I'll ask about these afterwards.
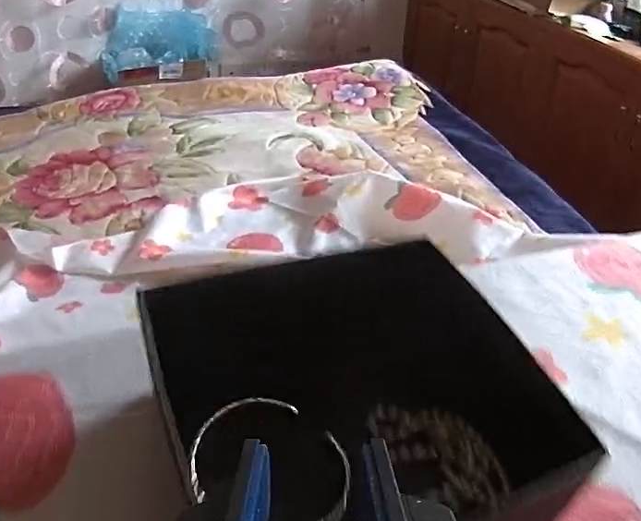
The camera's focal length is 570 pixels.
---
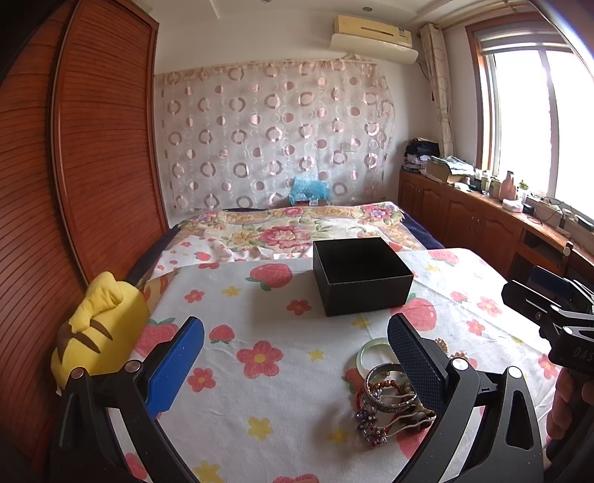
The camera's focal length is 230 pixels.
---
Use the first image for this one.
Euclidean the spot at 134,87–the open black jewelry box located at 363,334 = 118.7 centimeters
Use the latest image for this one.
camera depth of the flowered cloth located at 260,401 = 19.9 centimeters
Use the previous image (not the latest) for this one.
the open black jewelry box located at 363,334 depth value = 25.6 centimeters
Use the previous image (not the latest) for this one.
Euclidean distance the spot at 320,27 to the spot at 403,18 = 39.2 centimeters
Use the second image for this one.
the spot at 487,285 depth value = 33.4 centimeters
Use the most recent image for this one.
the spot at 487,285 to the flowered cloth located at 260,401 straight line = 44.7 centimeters
